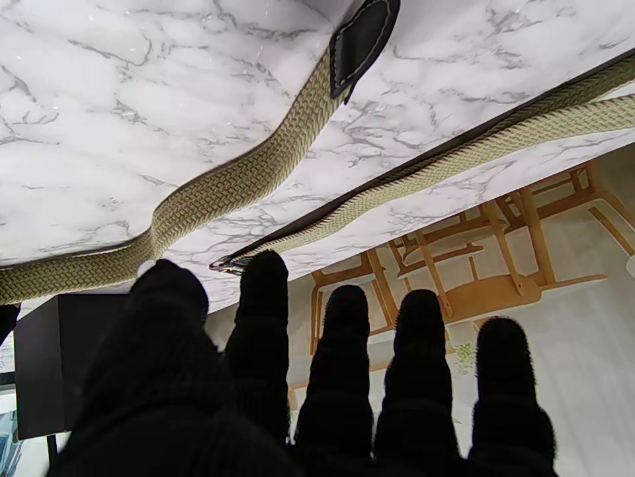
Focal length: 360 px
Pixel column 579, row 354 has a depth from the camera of 20.2 inches.
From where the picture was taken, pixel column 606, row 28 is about 7.7 inches away.
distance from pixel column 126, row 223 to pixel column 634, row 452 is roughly 26.3 inches
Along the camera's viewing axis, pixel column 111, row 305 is 17.6 inches out.
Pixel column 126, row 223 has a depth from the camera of 11.3 inches.
